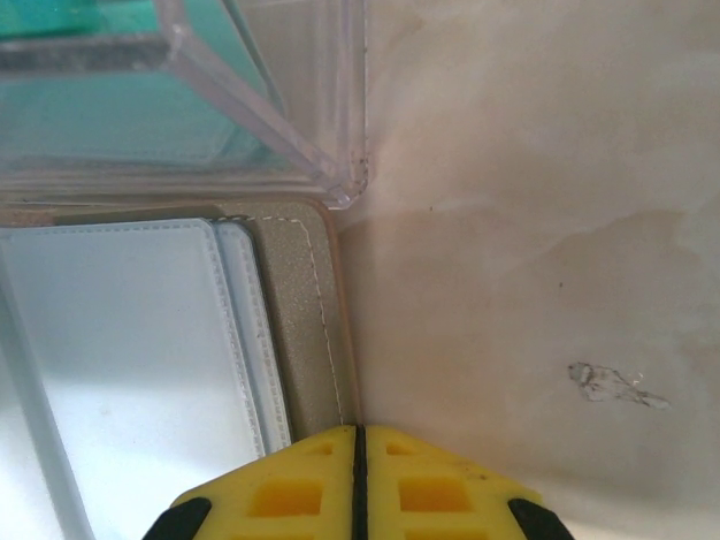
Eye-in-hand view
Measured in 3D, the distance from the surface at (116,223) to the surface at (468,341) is 69 mm.
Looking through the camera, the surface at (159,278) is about 84 mm away.
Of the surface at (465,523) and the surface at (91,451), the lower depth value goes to the surface at (465,523).
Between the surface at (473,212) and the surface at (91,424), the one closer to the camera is the surface at (473,212).
